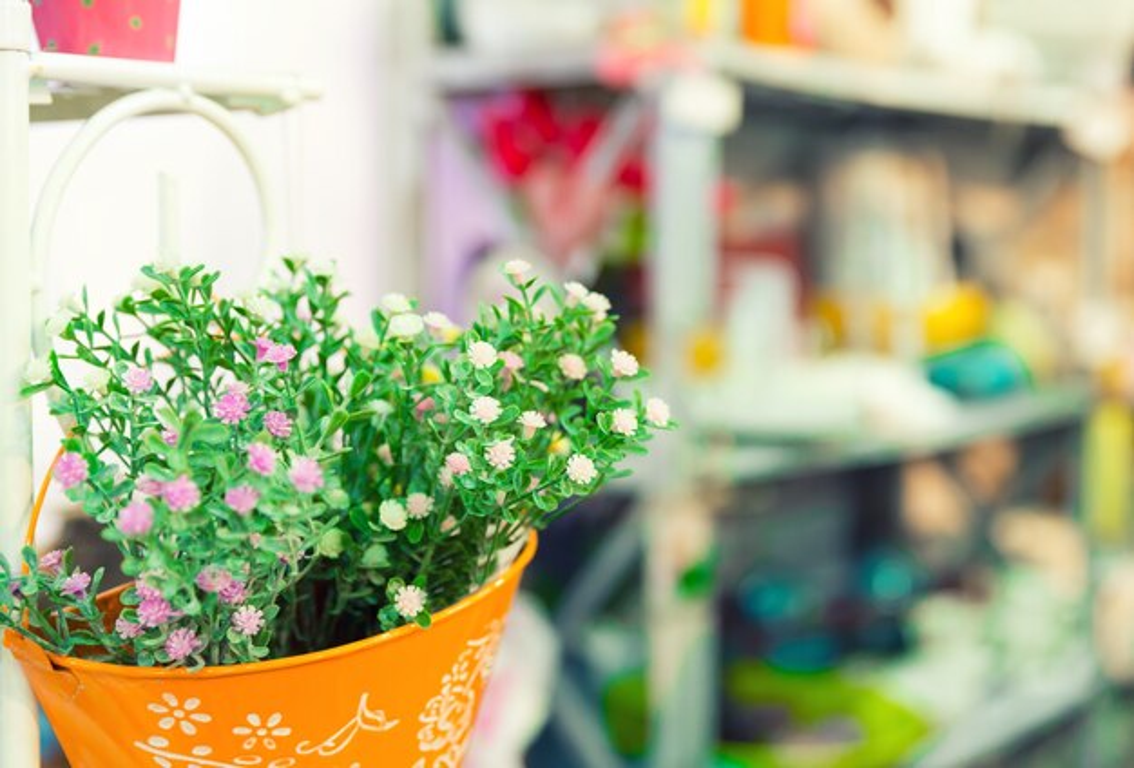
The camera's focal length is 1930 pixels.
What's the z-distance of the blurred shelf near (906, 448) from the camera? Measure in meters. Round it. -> Depth: 2.3 m.
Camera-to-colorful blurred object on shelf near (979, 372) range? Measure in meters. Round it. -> It's roughly 2.5 m from the lens.
